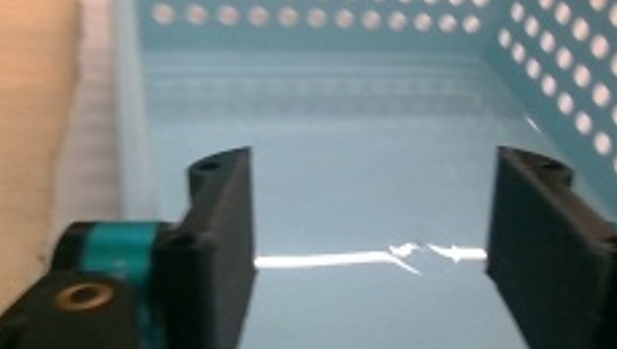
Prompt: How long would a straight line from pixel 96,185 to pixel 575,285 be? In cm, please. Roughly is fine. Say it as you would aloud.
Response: nineteen centimetres

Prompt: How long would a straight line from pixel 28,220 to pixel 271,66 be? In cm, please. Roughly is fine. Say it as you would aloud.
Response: fourteen centimetres

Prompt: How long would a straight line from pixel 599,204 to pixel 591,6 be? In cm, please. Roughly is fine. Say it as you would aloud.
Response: nine centimetres

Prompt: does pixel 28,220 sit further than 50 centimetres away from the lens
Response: no

